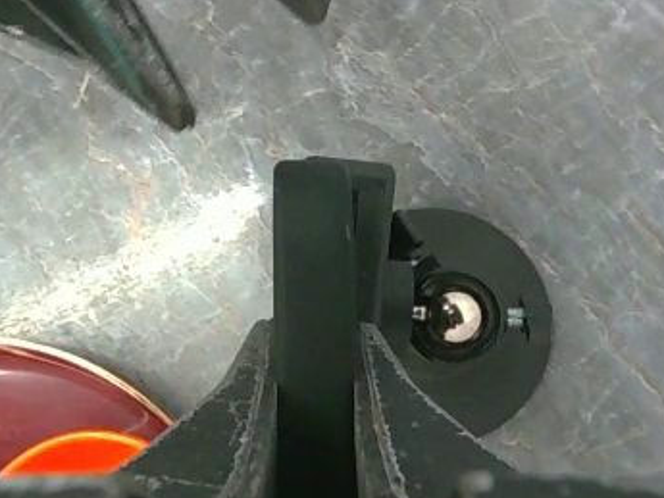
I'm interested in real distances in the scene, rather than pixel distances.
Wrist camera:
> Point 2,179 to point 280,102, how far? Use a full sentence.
The Euclidean distance from point 2,179 to point 280,102 measures 0.156 metres.
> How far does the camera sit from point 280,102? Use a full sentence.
Along the camera's viewing axis, point 280,102 is 0.395 metres out.
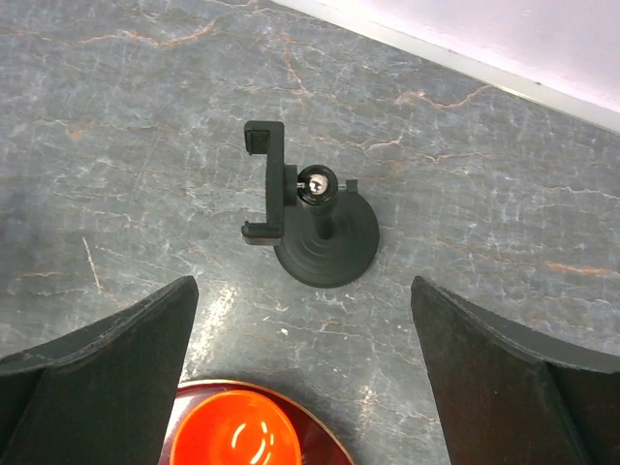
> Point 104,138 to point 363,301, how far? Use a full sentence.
The Euclidean distance from point 104,138 to point 363,301 measures 0.364 metres.
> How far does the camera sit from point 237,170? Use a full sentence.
Along the camera's viewing axis, point 237,170 is 0.433 metres out.
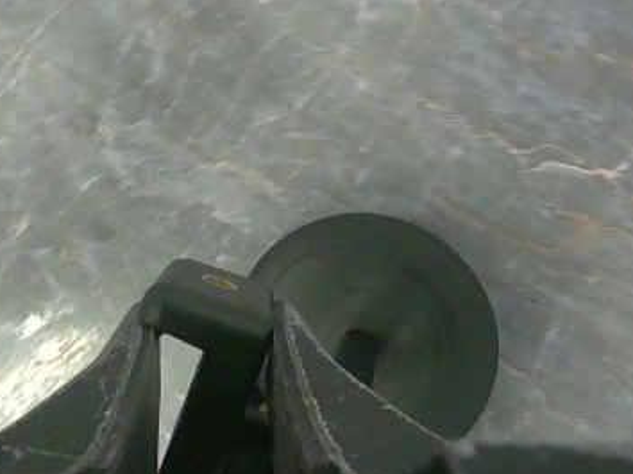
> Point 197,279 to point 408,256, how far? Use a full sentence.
The Euclidean distance from point 197,279 to point 408,256 measures 0.190 metres.
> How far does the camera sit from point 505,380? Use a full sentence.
Along the camera's viewing axis, point 505,380 is 0.320 metres out.
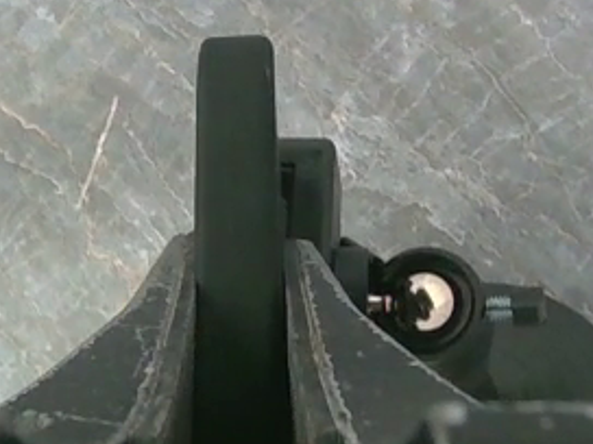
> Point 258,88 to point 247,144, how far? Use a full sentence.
The Euclidean distance from point 258,88 to point 247,144 measures 0.011 metres.
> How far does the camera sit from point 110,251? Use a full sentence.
Along the camera's viewing axis, point 110,251 is 0.440 metres out.
